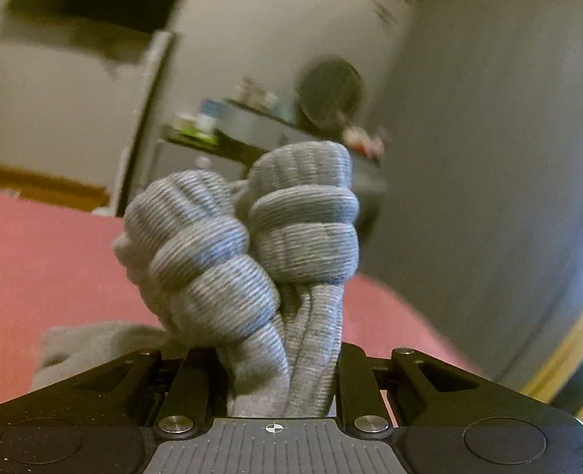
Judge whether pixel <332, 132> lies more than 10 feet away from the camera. no
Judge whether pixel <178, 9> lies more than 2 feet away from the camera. yes
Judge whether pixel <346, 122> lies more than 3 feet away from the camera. yes
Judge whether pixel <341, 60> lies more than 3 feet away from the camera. yes
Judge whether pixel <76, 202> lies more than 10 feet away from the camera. no
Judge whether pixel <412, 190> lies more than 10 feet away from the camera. no
